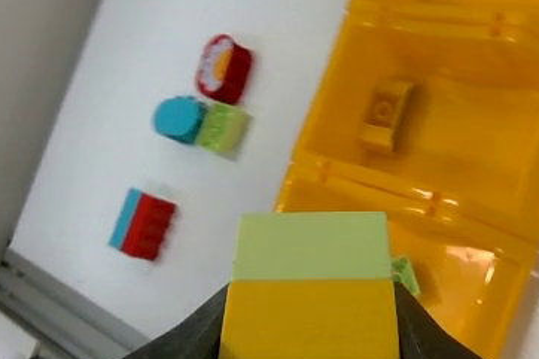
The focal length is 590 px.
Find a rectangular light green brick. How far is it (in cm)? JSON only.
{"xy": [283, 246], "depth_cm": 12.1}
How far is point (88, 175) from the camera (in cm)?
68.7
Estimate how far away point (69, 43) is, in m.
0.787
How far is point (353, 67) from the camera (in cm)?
44.4
